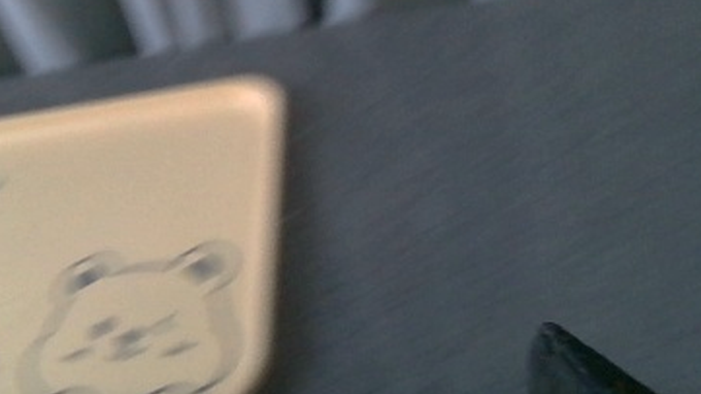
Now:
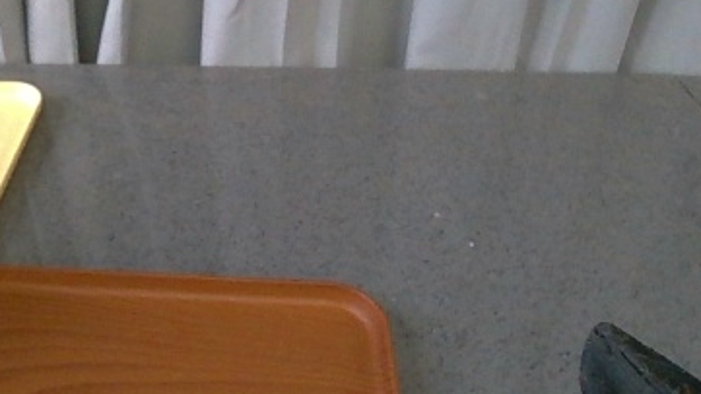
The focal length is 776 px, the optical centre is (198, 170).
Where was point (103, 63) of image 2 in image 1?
[345, 18]
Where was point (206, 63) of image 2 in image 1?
out of view
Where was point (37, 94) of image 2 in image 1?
[268, 94]
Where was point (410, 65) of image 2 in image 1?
out of view
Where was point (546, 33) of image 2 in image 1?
out of view
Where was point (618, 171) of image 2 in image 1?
out of view
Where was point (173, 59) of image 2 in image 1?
out of view
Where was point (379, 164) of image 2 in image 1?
out of view
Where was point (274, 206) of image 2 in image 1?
out of view
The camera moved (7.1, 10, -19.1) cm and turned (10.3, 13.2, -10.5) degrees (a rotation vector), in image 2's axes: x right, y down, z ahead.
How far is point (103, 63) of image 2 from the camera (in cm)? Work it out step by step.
Same point in image 1: (345, 18)
Lens distortion: small
Without the rotation = (345, 18) rotated by (-10.3, -13.2, 10.5) degrees = (176, 173)
Shift in y = 173 − 63 = 110 px
Pixels from centre = 173 − 170 = 3 px
Depth = (focal length × move down − pixels from centre × move ahead) ÷ shift = (776 × 10 − 3 × (-19.1)) ÷ 110 = (7760 − (-57.3)) ÷ 110 = 7817.3 ÷ 110 = 71.1 cm
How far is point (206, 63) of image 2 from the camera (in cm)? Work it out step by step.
Same point in image 1: out of view, so can't triangulate
Estimated depth ≈ 70.7 cm
